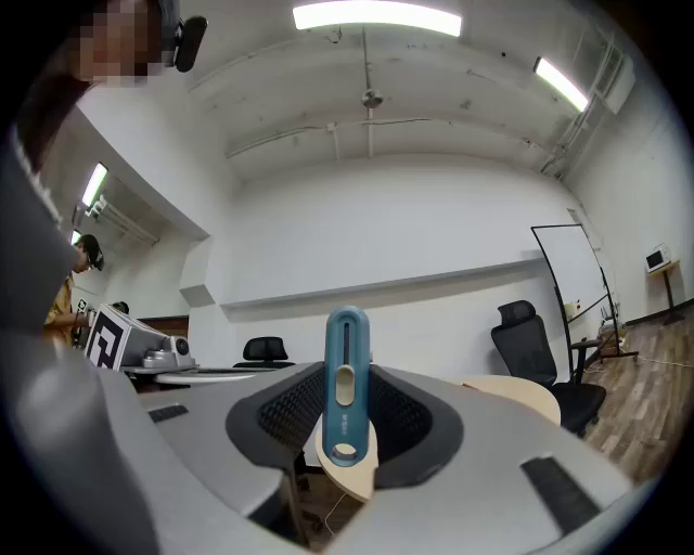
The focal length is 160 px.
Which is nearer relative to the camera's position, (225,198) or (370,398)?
(370,398)

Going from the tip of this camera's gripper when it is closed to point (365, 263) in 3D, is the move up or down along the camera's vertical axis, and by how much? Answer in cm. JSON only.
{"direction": "up", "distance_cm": 14.9}

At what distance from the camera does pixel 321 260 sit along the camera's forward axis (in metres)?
1.196

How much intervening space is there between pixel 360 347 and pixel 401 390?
0.039m

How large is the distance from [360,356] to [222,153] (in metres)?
2.251

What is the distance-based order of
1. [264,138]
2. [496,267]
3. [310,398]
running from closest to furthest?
1. [310,398]
2. [496,267]
3. [264,138]

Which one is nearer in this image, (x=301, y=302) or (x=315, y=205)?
(x=301, y=302)

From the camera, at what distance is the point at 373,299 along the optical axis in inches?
47.67

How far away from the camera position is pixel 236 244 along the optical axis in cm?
132.9

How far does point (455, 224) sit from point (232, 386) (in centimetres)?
161.6

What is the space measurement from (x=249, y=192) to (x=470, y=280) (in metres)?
2.396

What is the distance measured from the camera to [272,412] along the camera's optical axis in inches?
2.11

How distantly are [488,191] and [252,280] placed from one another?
2.534 m

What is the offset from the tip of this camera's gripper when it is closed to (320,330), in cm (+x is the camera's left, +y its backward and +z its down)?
(19.2, -106.0, 33.9)

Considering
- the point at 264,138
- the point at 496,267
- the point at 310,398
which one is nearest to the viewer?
the point at 310,398

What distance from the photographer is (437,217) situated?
4.147ft

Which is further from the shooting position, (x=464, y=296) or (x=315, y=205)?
(x=315, y=205)

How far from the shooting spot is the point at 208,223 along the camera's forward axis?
3.810ft

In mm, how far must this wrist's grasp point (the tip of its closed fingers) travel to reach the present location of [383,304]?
1132

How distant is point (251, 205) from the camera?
4.889 feet

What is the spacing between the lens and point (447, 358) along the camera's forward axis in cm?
102.2

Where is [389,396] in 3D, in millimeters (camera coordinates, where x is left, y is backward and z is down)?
(-22, -72, 62)

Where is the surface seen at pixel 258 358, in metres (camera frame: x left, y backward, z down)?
(0.634, -1.014, 0.581)

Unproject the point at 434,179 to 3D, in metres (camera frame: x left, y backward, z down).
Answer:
(-0.908, -1.433, -1.023)

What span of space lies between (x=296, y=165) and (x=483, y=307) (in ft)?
7.720

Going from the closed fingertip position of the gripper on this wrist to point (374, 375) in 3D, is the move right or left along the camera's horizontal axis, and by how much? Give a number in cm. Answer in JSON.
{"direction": "right", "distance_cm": 2.4}

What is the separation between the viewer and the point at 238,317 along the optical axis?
123.9cm
